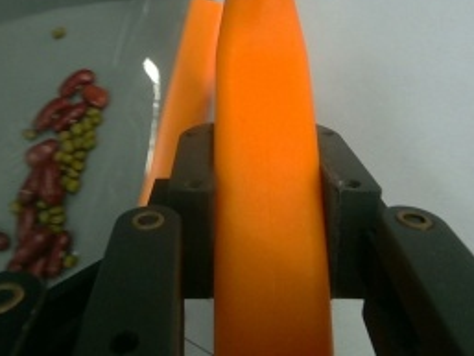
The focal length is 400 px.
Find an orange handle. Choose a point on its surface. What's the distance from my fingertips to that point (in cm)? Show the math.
Where the fingertips would meet: at (252, 157), depth ≈ 11.2 cm
Orange handle: at (272, 290), depth ≈ 7.4 cm
Ahead = object depth − fingertip depth = 7.4 − 11.2 = -3.8 cm
Right of the fingertips ≈ 0.1 cm
Down from the fingertips ≈ 2.2 cm
Straight-line distance = √(ahead² + right² + down²) = √((-3.8)² + 0.1² + 2.2²) = 4.4 cm
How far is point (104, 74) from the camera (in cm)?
17.0
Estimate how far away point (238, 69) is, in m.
0.095
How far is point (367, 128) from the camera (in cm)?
15.7
